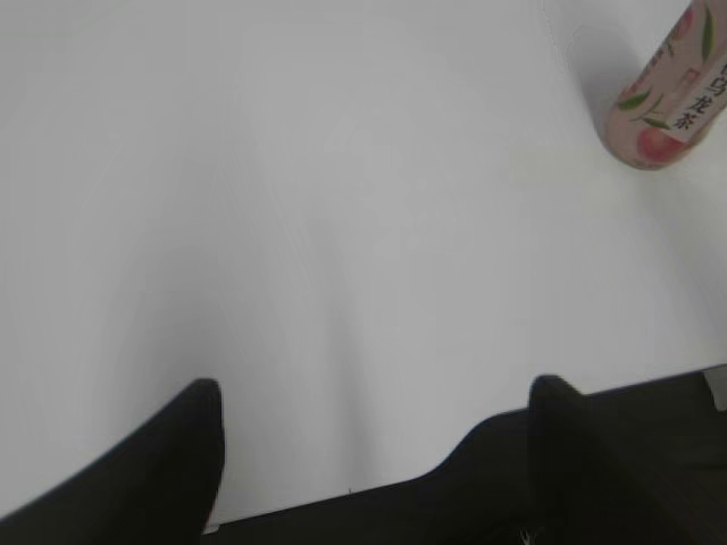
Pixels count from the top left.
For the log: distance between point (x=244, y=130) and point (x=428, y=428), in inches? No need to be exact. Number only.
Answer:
10
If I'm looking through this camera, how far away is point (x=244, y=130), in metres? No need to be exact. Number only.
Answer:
0.41
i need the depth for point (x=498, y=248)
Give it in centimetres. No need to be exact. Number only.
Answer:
38
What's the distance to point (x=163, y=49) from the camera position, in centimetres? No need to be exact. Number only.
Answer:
44
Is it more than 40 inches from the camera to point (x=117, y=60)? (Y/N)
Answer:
N
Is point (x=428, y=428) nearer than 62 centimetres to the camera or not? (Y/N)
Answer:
Y
